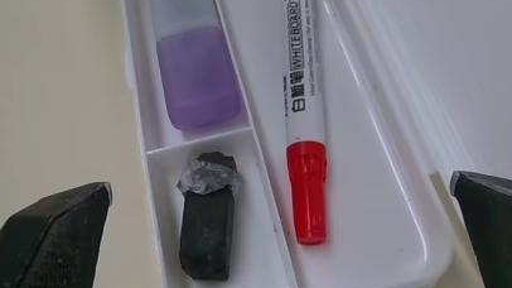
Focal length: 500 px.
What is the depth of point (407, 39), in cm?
18.2
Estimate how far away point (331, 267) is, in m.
0.16
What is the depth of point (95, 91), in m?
0.20
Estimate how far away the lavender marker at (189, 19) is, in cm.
20.0
